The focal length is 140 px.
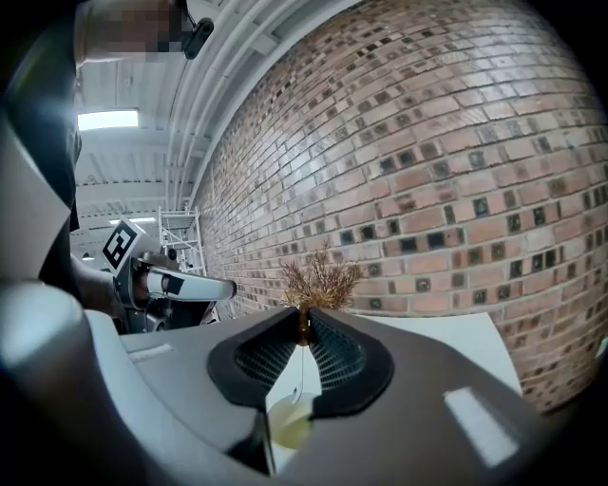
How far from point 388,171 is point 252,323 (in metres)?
0.474

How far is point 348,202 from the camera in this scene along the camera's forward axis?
18.29 inches

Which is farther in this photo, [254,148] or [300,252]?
[254,148]

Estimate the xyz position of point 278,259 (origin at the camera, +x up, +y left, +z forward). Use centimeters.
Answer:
(-10.7, 13.6, 73.7)

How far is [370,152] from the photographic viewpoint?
391mm

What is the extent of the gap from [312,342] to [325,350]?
21mm

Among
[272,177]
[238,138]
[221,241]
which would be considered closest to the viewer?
[272,177]

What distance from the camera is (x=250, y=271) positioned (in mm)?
966

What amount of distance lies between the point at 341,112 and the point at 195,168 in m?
3.058

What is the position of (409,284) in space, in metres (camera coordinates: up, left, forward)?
(-0.133, -0.309, 0.357)

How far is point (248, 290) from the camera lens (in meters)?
1.033

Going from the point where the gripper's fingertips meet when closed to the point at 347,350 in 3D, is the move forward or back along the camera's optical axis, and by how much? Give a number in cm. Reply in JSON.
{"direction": "back", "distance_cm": 4.7}

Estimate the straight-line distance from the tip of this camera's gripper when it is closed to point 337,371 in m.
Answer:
0.055

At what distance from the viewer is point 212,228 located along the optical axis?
153.0cm

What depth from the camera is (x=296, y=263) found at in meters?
0.652

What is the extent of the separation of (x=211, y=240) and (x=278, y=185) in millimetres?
1422

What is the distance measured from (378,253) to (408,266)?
0.097 meters

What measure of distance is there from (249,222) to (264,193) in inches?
9.67

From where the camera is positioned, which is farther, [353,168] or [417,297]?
[353,168]

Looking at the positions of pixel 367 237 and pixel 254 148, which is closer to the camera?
pixel 367 237

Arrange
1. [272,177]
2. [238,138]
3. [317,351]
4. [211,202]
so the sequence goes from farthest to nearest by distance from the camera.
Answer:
[211,202] > [238,138] > [272,177] > [317,351]

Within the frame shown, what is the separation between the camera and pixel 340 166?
0.463 metres

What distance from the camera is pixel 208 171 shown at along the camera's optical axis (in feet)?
5.126

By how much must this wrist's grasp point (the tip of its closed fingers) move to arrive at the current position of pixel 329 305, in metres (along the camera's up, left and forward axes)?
(-0.095, -0.061, 0.195)

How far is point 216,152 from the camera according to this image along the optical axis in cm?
134.9

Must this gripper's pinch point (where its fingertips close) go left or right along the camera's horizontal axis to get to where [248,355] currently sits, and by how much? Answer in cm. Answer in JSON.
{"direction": "left", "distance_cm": 1.9}

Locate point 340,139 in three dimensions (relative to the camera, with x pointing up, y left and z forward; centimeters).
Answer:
(36.0, -12.8, 44.7)
